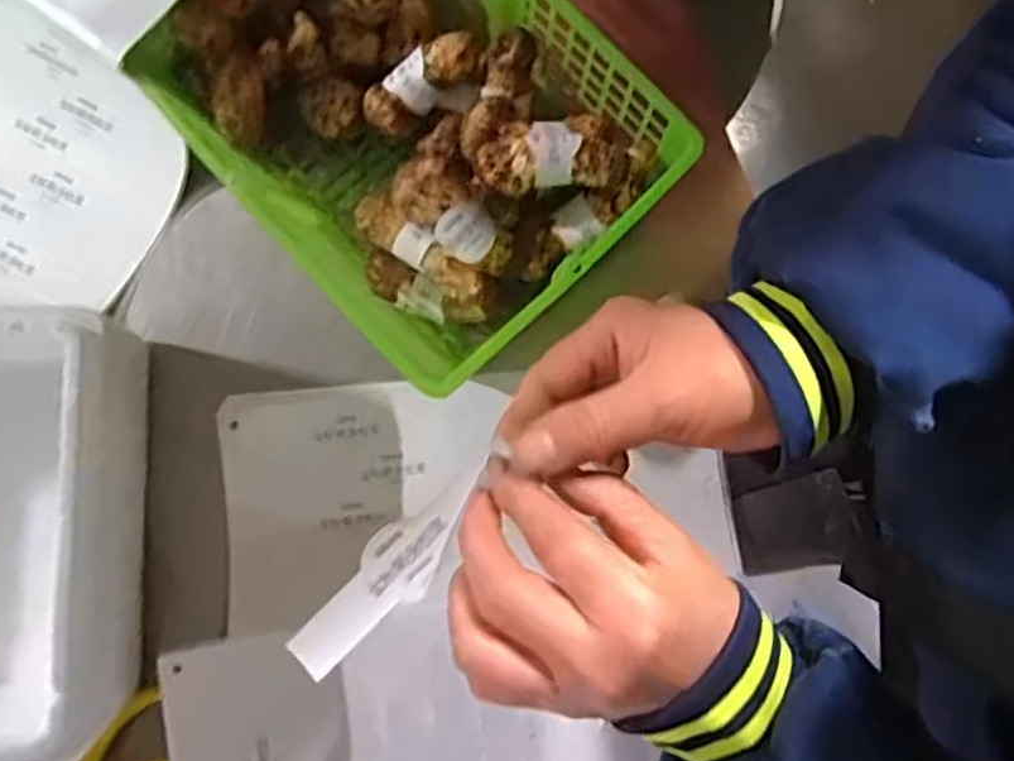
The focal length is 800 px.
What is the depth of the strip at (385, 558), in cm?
31.7
